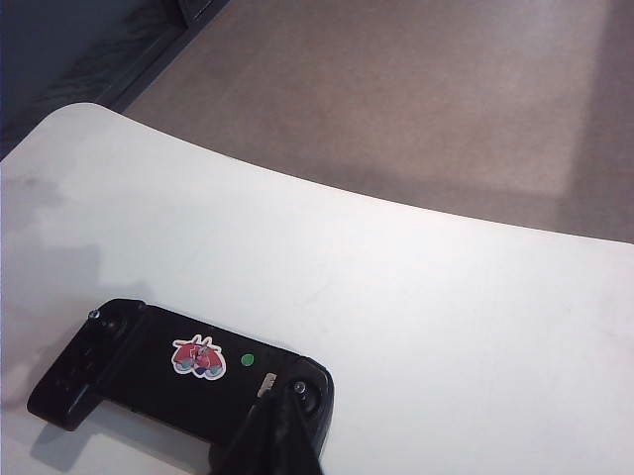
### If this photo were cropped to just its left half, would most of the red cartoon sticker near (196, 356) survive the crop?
Yes.

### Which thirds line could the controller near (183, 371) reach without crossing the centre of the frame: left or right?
Left.

